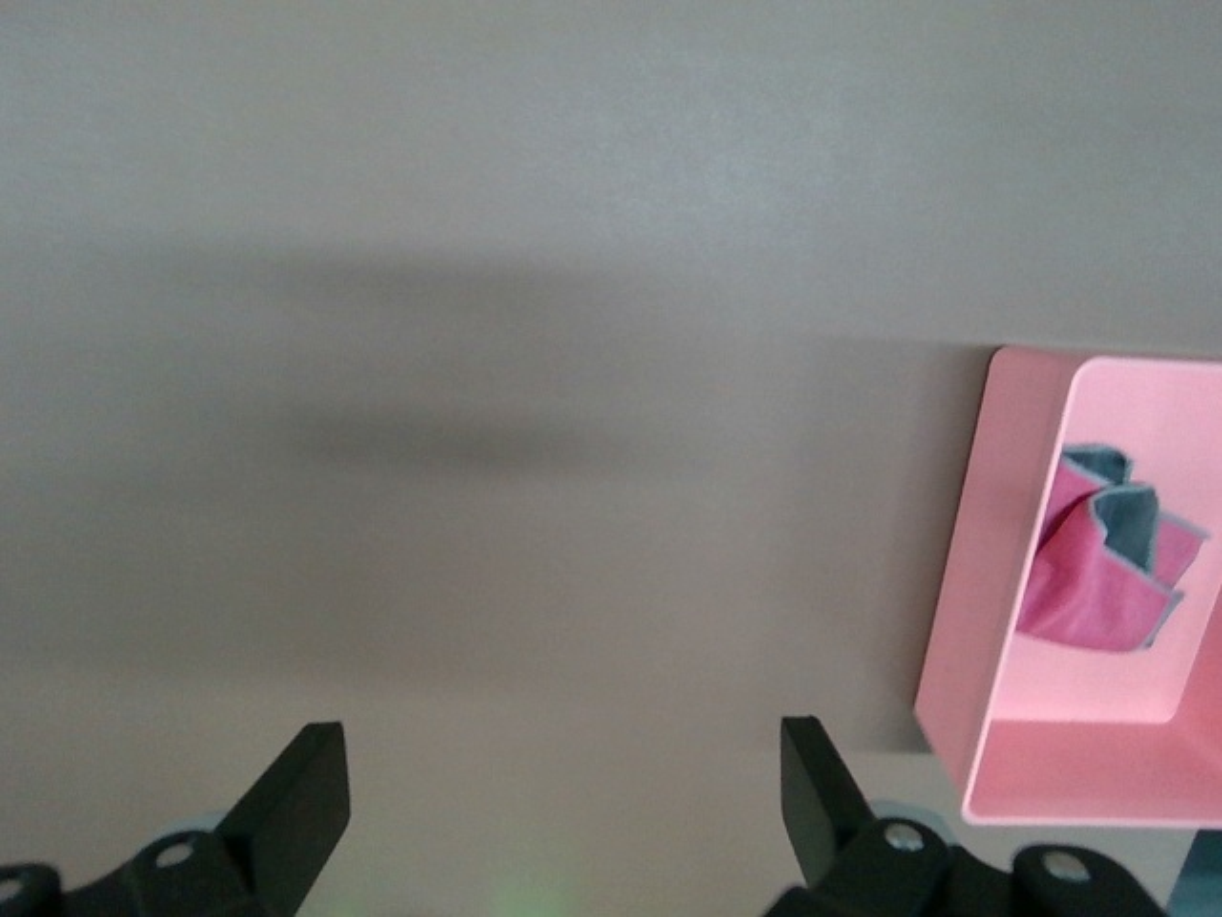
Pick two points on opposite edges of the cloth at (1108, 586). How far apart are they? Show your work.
Real size ≈ 13.1 cm
Endpoints: (1092, 649), (1136, 481)
Size in pixels = √((1136 - 1092)² + (649 - 481)²) = 174 px
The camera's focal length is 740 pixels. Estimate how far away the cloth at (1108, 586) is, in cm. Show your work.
Depth = focal length · real size / size in pixels = 740 · 13.1 / 174 = 55.7 cm
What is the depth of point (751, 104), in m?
0.448
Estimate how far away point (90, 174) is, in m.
0.442
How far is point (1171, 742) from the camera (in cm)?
59.0
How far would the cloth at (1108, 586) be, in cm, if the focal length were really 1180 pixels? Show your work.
Depth = focal length · real size / size in pixels = 1180 · 13.1 / 174 = 88.8 cm
